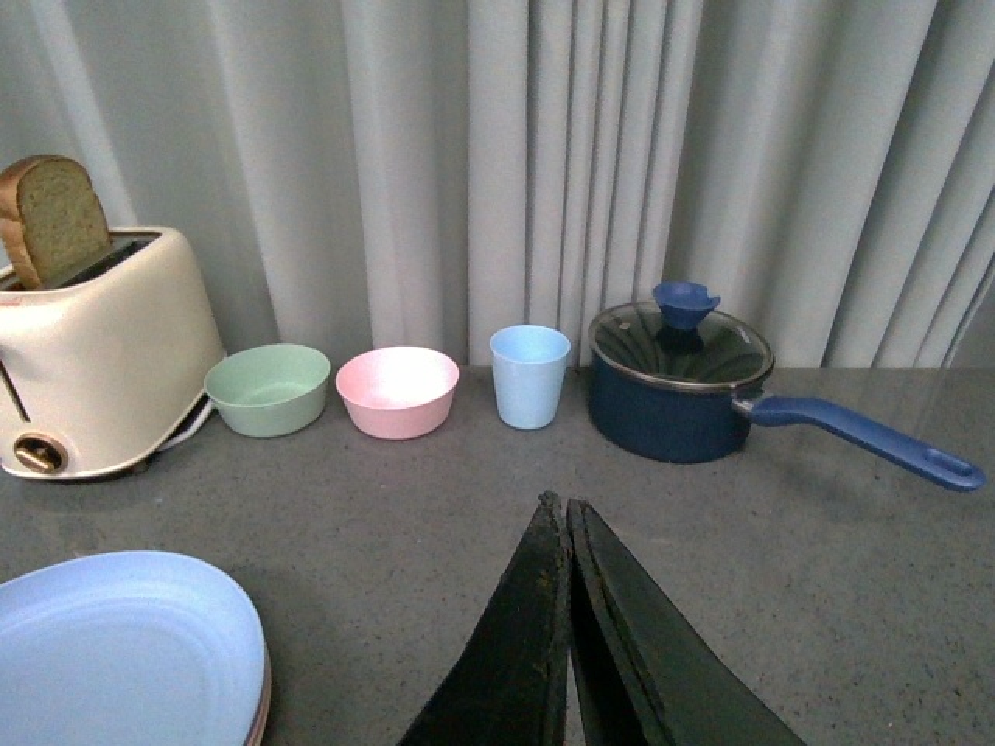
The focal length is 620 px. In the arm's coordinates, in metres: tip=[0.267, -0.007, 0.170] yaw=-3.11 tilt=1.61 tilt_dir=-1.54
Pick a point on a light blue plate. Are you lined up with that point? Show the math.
Light blue plate: at (118, 647)
Spot straight below the gripper: below the picture
Gap right in the picture ≈ -0.243 m
Gap up in the picture ≈ 0.174 m
Picture right, in the arm's axes = (cos(yaw), sin(yaw)) = (cos(-3.11), sin(-3.11)) = (-1.000, -0.032)
Picture up, in the arm's axes = (-sin(yaw), cos(yaw)) = (0.032, -1.000)
Move = gap right · picture right + gap up · picture up = -0.243 · (-1.000, -0.032) + 0.174 · (0.032, -1.000) = (0.249, -0.166) m
Goal = tip + move = (0.267, -0.007) + (0.249, -0.166) = (0.516, -0.173) m
Distance to move = √(0.249² + (-0.166)²) = 0.299 m
Lined up (within 0.02 m)? 0.299 ≥ 0.02, so no
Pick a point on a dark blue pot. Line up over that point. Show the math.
Dark blue pot: at (684, 390)
Spot straight below the gripper: below the picture
Gap right in the picture ≈ 0.141 m
Gap up in the picture ≈ 0.372 m
Picture right, in the arm's axes = (cos(yaw), sin(yaw)) = (cos(-3.11), sin(-3.11)) = (-1.000, -0.032)
Picture up, in the arm's axes = (-sin(yaw), cos(yaw)) = (0.032, -1.000)
Move = gap right · picture right + gap up · picture up = 0.141 · (-1.000, -0.032) + 0.372 · (0.032, -1.000) = (-0.129, -0.377) m
Goal = tip + move = (0.267, -0.007) + (-0.129, -0.377) = (0.138, -0.384) m
Distance to move = √((-0.129)² + (-0.377)²) = 0.398 m
Lined up already (within 0.02 m)? 0.398 ≥ 0.02, so no
